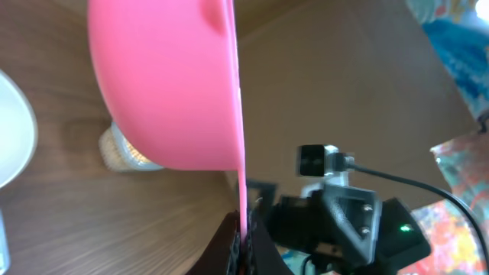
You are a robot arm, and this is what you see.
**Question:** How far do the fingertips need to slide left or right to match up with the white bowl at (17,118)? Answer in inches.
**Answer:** Maybe 9.7 inches to the left.

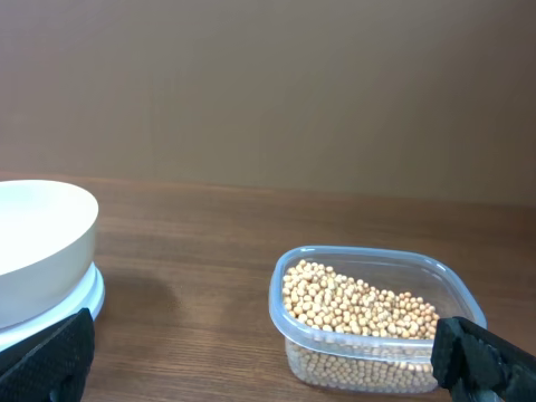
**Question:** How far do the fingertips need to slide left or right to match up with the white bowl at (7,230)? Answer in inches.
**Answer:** Maybe 10.5 inches to the left.

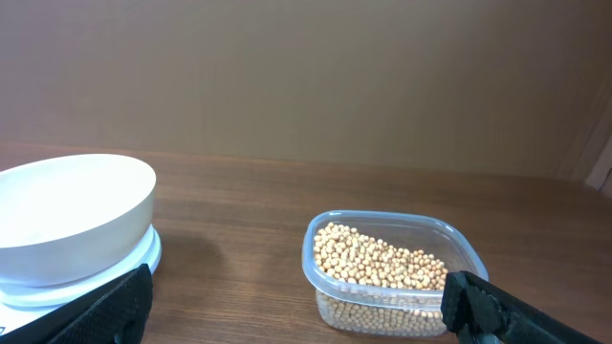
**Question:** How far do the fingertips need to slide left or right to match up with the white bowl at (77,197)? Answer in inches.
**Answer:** Maybe 10.5 inches to the left.

